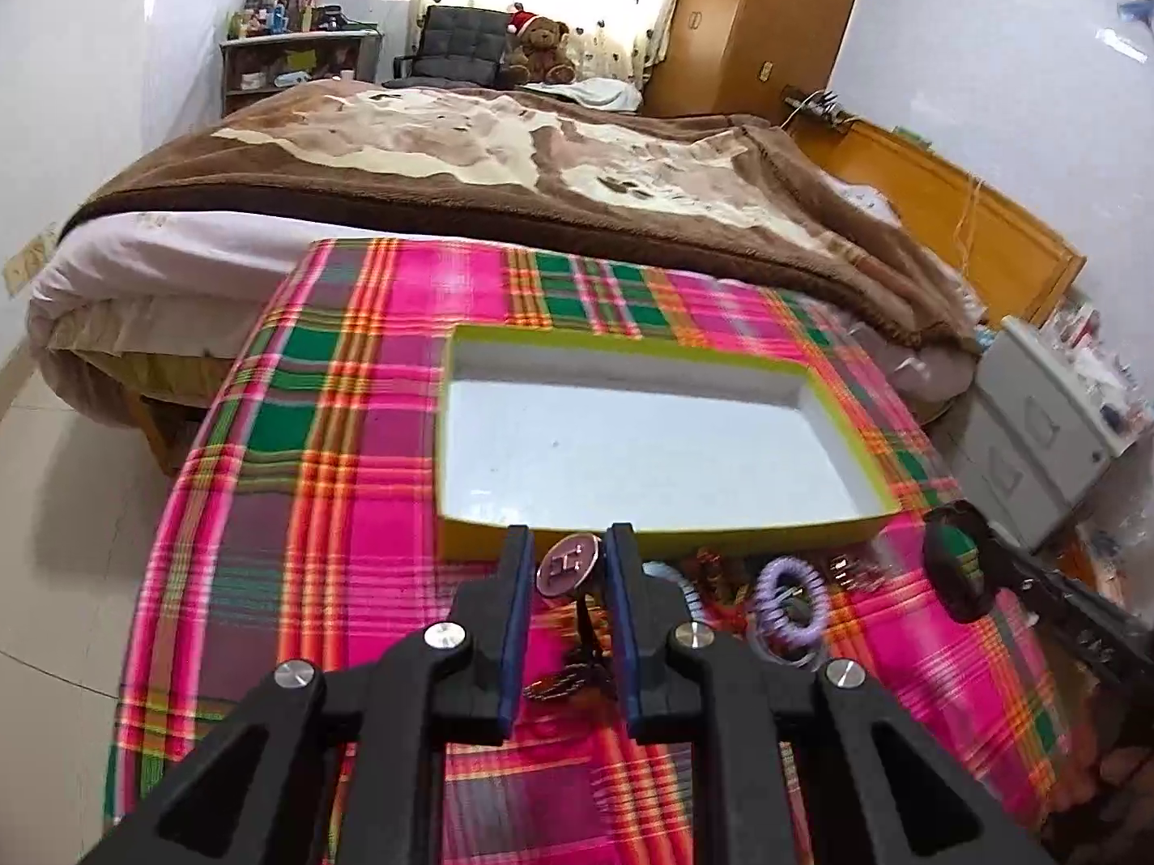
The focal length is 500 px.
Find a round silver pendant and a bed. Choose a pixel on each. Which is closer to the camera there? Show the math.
Round silver pendant: at (569, 562), depth: about 11.9 cm
Bed: at (542, 177), depth: about 83.8 cm
Comparison: 11.9 < 83.8
Closer: round silver pendant
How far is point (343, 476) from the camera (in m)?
0.240
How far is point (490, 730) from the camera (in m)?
0.062
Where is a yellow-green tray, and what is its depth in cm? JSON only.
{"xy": [655, 538], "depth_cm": 22.2}
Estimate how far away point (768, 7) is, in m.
1.449
